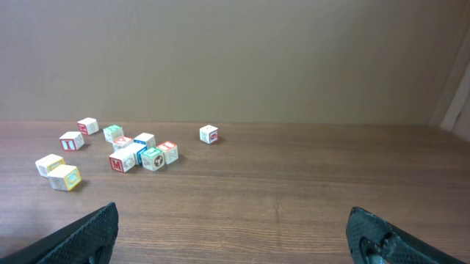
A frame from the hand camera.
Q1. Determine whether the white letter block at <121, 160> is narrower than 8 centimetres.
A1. yes

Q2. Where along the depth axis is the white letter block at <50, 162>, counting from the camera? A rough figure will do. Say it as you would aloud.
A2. forty-one centimetres

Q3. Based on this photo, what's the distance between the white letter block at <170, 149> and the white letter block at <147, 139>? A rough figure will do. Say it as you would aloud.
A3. six centimetres

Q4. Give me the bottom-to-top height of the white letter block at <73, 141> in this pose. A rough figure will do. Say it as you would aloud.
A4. three centimetres

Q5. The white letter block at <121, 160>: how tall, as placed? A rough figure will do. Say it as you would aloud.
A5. three centimetres

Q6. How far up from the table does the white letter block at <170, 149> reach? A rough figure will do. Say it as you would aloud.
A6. three centimetres

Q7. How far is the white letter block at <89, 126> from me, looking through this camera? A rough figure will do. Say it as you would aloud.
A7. fifty-six centimetres

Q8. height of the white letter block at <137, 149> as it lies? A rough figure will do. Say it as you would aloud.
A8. three centimetres

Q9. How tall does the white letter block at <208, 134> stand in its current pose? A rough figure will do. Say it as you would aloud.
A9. three centimetres

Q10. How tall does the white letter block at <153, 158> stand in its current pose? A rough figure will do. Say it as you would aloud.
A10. three centimetres

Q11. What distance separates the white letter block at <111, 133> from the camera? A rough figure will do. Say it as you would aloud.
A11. fifty-two centimetres

